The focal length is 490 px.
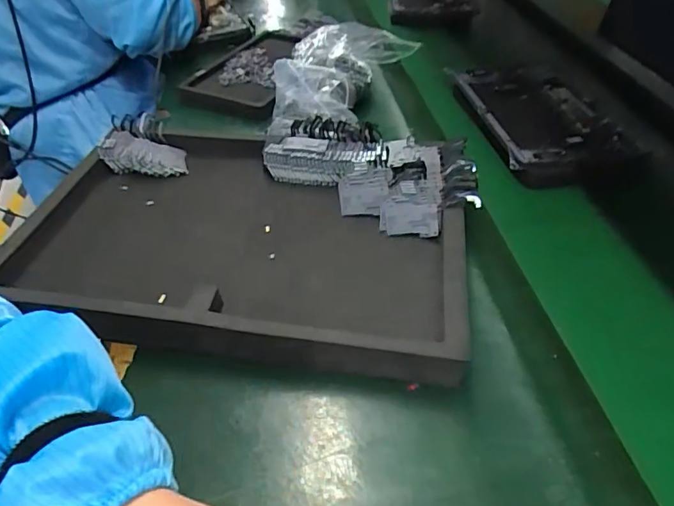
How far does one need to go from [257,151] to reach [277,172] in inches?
2.40

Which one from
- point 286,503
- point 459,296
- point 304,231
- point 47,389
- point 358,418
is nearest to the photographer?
point 47,389

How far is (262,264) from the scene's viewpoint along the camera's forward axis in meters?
0.470

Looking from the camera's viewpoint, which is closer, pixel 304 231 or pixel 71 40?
pixel 304 231

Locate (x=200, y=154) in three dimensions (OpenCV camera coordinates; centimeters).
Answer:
(-17.0, -12.1, 60.1)

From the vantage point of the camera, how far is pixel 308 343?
37.4cm

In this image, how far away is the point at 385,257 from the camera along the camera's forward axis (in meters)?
0.478

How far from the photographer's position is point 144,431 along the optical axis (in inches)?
9.64

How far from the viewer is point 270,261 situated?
18.55 inches

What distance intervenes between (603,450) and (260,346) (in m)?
0.255

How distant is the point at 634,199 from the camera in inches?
26.57

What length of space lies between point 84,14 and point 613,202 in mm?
828

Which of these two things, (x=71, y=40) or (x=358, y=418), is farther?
(x=71, y=40)

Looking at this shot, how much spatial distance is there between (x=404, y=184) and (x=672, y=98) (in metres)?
0.484

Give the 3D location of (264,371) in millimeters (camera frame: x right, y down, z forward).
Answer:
(-60, 97, 400)

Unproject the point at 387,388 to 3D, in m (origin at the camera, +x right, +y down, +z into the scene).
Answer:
(0.040, 0.107, 0.391)

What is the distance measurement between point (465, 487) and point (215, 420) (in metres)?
0.184

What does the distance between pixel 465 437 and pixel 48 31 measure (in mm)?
846

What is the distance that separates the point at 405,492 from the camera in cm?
33.3

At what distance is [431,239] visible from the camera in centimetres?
48.8

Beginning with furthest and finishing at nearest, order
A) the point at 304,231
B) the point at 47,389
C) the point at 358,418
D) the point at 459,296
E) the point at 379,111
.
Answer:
the point at 379,111, the point at 304,231, the point at 459,296, the point at 358,418, the point at 47,389

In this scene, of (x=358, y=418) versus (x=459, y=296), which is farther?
(x=459, y=296)

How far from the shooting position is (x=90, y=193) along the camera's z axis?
21.33 inches
